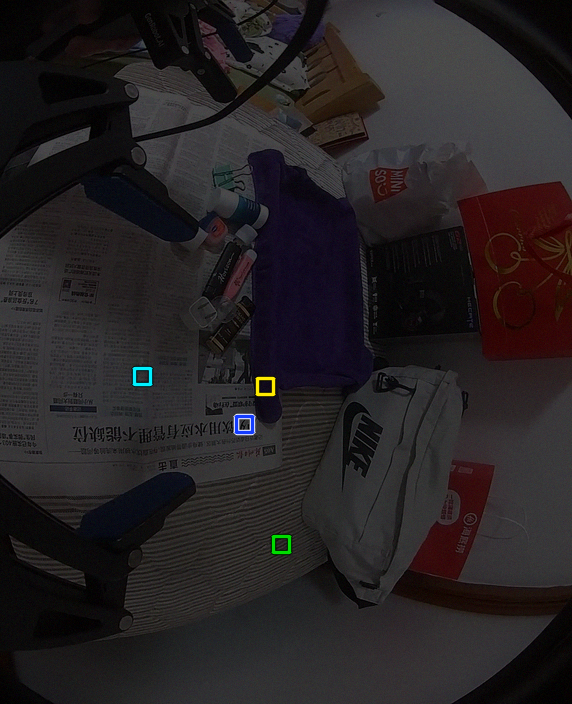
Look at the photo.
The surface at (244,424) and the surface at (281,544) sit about 23 cm from each other.
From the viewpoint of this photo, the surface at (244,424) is 33 cm away.
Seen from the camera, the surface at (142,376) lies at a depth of 25 cm.
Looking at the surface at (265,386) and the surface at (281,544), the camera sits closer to the surface at (265,386).
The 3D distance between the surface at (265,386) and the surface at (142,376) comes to 14 cm.
